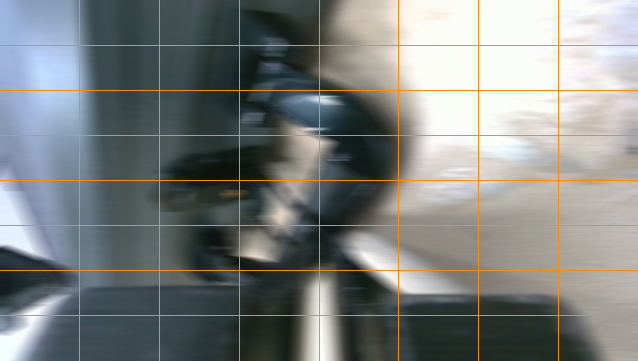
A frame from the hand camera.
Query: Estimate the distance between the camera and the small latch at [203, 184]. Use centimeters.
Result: 13.7 cm
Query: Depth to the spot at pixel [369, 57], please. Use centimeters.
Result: 13.0 cm
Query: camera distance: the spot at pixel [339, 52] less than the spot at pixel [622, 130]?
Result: no
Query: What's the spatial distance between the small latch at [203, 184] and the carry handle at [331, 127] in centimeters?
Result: 6.1 cm
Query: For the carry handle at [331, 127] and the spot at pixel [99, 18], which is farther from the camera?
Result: the carry handle at [331, 127]
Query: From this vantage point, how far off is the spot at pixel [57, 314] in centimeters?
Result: 3.2 cm
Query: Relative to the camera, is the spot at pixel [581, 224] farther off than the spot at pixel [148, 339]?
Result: yes
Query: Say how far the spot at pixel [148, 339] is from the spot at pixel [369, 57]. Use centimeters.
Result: 12.4 cm
